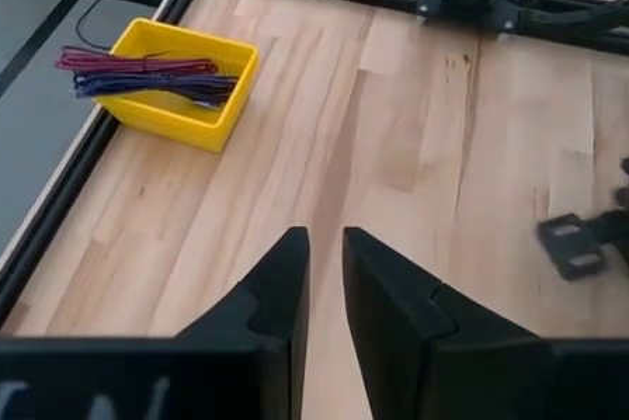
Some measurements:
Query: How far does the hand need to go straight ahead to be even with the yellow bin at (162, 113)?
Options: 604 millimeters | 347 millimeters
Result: 347 millimeters
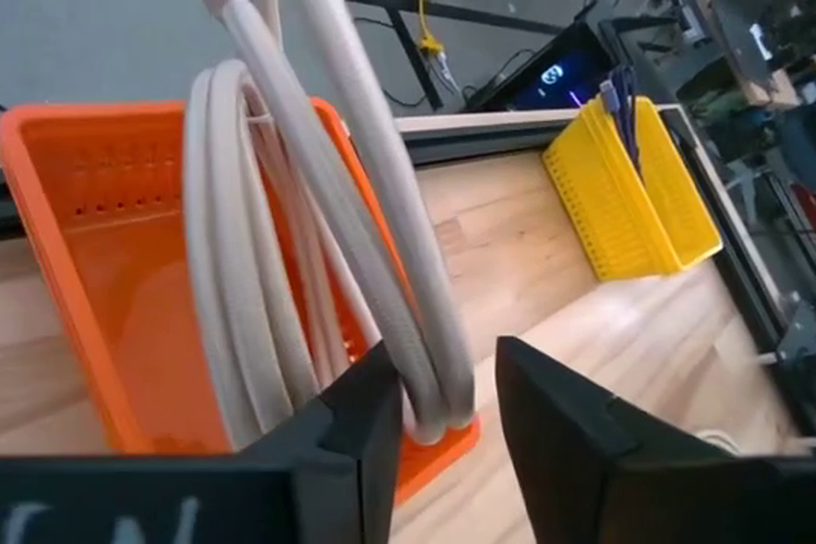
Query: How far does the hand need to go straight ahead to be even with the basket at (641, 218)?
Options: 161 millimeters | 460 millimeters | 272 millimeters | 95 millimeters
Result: 272 millimeters
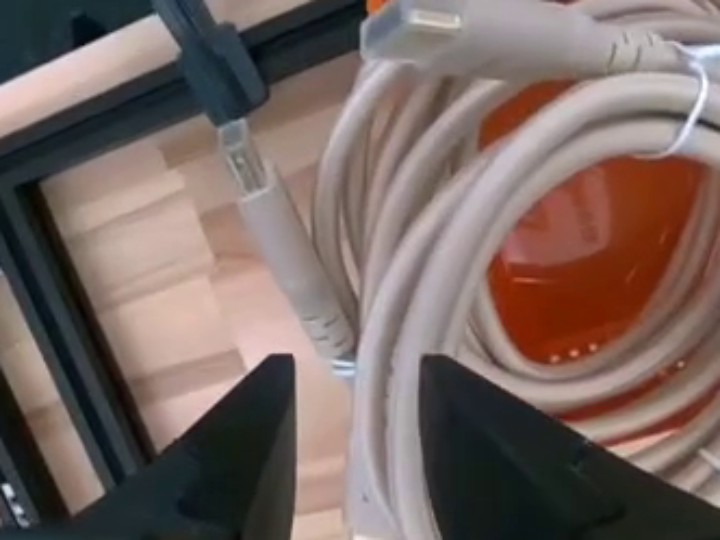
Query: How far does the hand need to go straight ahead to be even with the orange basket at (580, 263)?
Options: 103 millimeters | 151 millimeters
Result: 151 millimeters
